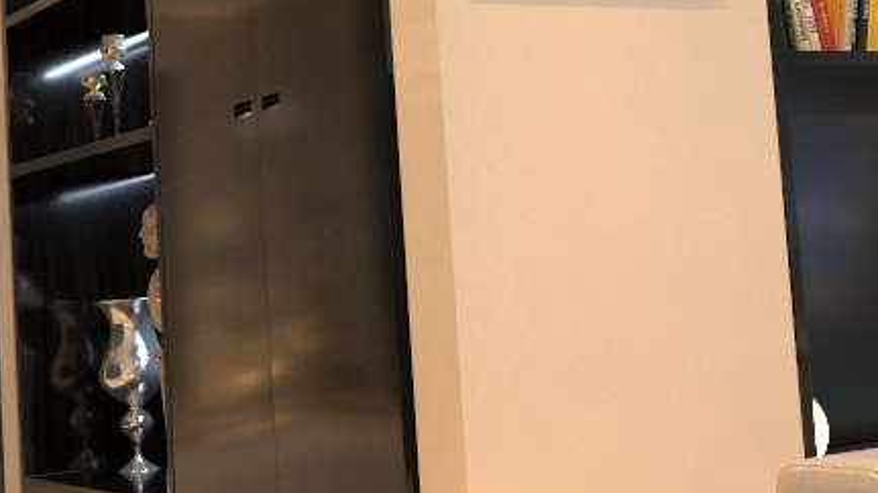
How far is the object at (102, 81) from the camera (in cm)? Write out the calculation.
Edges: (106, 33), (99, 140)
Physical size ≈ 32.3 cm
Apparent size = √((106 - 99)² + (140 - 33)²) = 107 px
Focal length ≈ 1810 px
Distance from the camera = focal length × physical size / apparent size = 1810 × 32.3 / 107 = 546.4 cm
